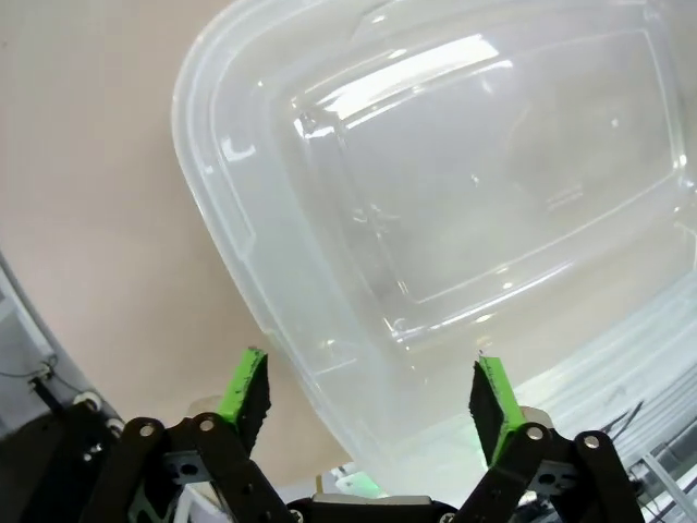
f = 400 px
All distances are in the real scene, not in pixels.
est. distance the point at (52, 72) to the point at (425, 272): 253 mm.
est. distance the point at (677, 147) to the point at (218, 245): 332 mm.
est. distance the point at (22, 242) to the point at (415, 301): 256 mm.
